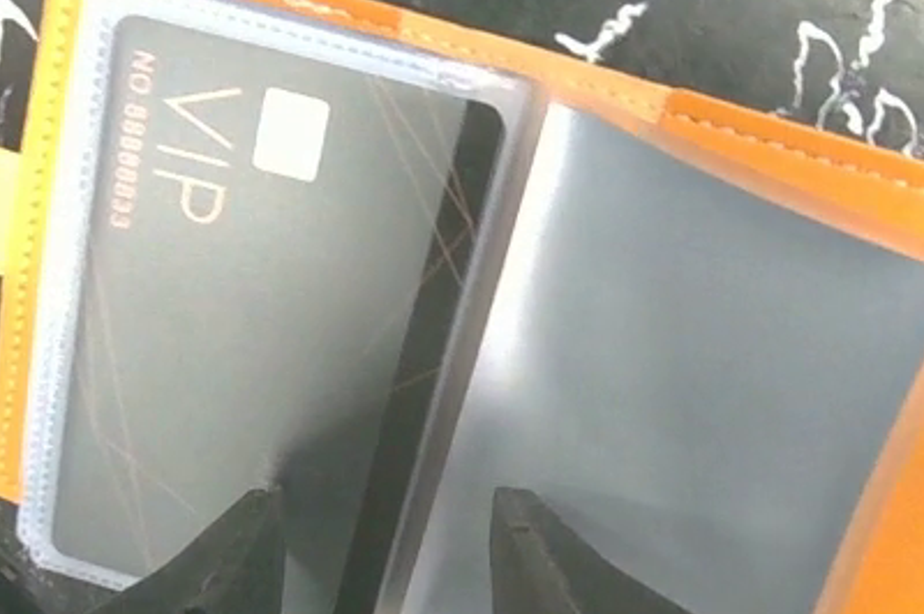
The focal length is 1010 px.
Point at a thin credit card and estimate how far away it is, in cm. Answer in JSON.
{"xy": [292, 185], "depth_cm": 14.2}
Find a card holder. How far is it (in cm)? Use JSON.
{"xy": [775, 338], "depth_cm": 12.7}
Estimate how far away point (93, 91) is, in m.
0.147
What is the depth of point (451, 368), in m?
0.146
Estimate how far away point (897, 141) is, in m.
0.128
